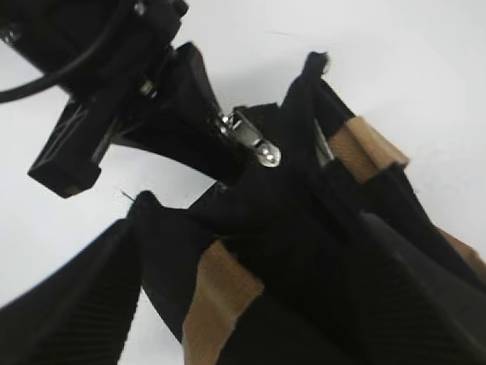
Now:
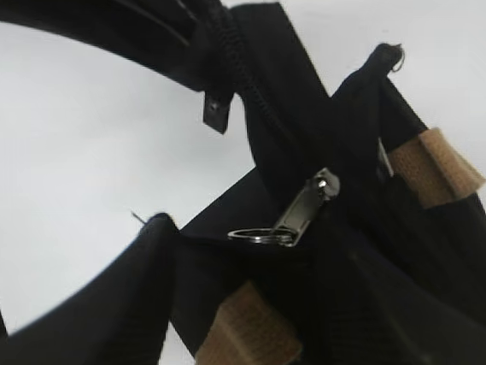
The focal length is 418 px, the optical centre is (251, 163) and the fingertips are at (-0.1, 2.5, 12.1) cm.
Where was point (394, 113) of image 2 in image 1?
[327, 106]
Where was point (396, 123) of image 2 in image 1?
[330, 114]
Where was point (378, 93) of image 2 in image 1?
[312, 91]
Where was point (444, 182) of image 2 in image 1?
[368, 158]
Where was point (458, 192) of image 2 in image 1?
[378, 164]
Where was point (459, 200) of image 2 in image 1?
[381, 172]
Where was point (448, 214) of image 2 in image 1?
[375, 183]
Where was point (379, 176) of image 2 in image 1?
[320, 158]
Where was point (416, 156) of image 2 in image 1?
[346, 139]
